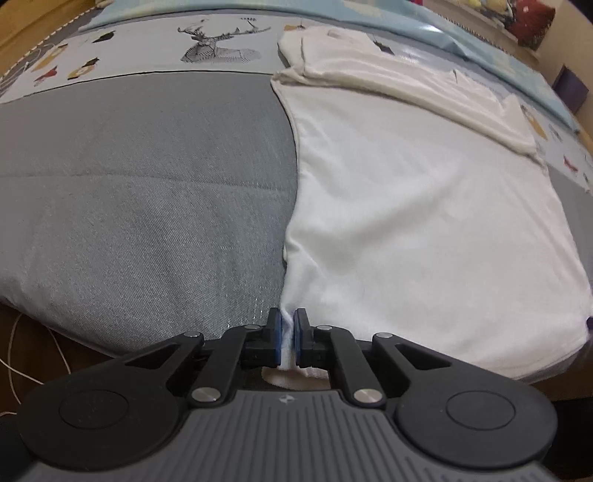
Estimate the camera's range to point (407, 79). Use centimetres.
32.7
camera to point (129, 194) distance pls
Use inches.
8.2
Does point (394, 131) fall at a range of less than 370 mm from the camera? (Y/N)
Y
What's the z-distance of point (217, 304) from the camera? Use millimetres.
178
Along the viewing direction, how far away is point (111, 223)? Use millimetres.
195
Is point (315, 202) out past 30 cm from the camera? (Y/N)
N
